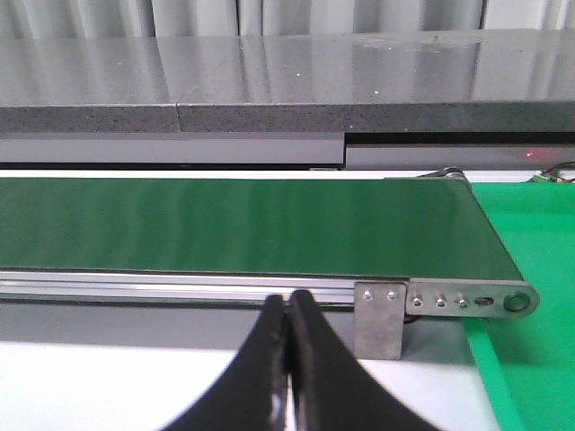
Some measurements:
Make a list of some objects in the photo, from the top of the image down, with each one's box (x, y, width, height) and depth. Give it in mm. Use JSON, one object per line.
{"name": "green conveyor belt", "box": [0, 178, 521, 102], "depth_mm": 345}
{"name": "green conveyor belt", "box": [465, 183, 110, 248], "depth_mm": 308}

